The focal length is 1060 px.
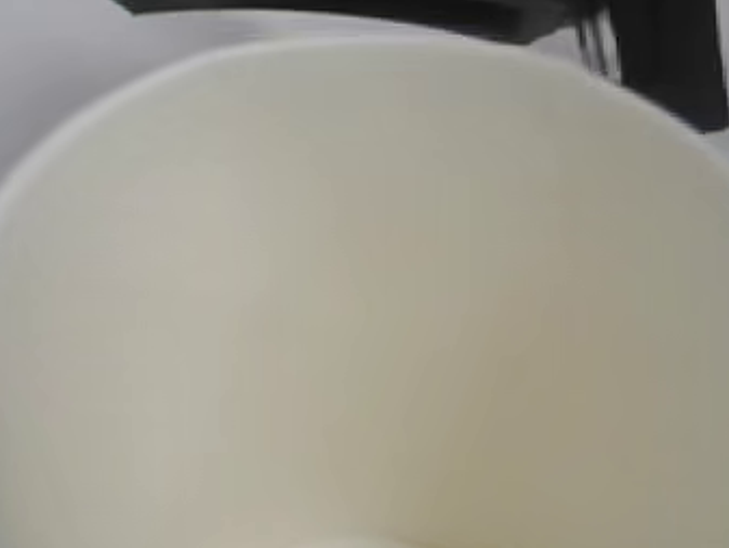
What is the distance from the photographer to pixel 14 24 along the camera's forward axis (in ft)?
1.018

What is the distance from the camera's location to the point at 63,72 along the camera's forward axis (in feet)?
0.968

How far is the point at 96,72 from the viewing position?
11.64 inches

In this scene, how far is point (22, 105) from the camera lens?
0.933 ft

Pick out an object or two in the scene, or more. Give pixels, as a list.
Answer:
- cup (381, 412)

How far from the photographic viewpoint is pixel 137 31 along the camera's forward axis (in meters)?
0.311
